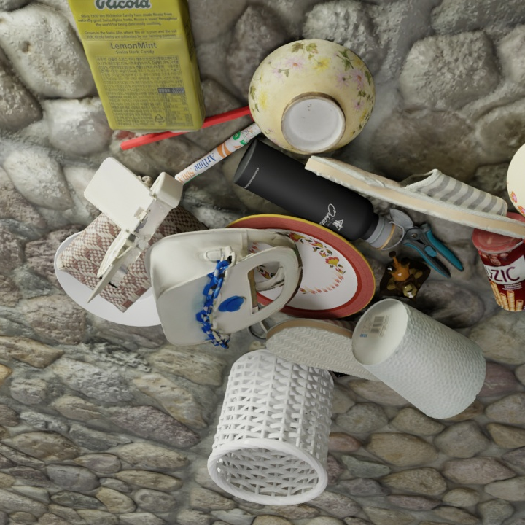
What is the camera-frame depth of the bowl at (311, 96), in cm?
75.3
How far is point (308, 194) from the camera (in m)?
0.821
